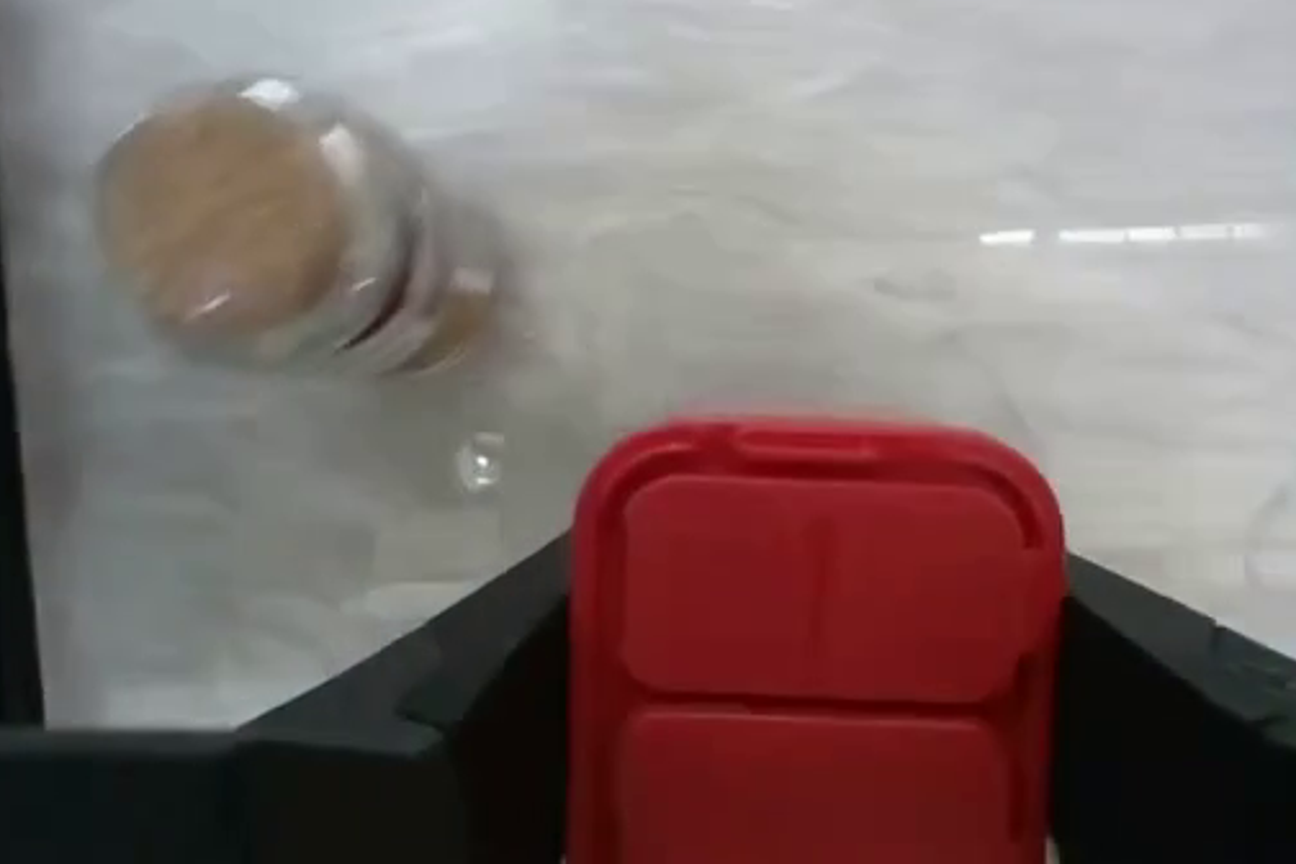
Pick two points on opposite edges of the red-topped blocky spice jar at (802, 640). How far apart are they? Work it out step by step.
Actual size: about 4.5 cm
Opposite edges: (572, 640), (1058, 640)
Size in the image = 1058 - 572 = 486 px
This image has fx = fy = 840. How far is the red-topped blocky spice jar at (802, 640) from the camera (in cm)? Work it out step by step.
Depth = focal length * actual size / size in the image = 840 * 4.5 / 486 = 7.8 cm
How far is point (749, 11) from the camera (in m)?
0.160
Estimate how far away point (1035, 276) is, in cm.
16.0
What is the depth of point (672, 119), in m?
0.161
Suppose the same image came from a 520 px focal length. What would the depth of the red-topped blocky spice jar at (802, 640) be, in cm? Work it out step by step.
Depth = focal length * actual size / size in the image = 520 * 4.5 / 486 = 4.8 cm
